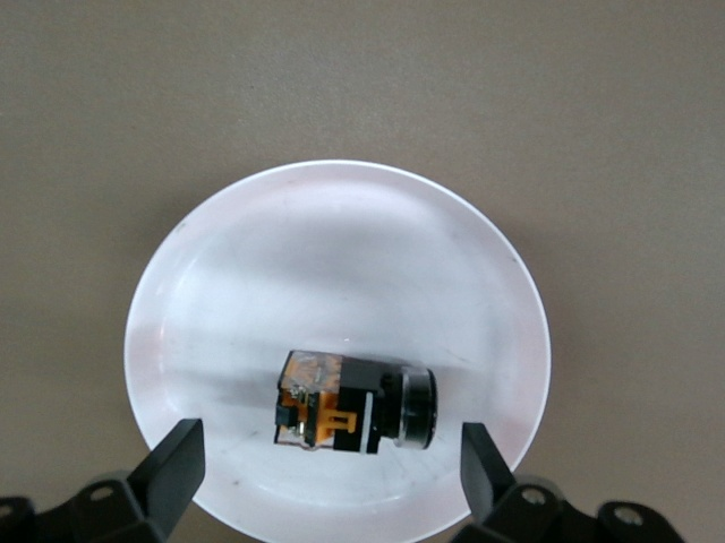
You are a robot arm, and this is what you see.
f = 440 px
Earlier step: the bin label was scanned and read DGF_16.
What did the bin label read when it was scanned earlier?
DGF_16

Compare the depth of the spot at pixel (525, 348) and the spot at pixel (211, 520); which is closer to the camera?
The spot at pixel (525, 348).

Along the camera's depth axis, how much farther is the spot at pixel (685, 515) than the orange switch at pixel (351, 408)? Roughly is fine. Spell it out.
Five centimetres.

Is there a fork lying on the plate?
No, there isn't.

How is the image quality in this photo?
The photo is evenly lit but slightly soft and grainy.

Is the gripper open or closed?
It is open.

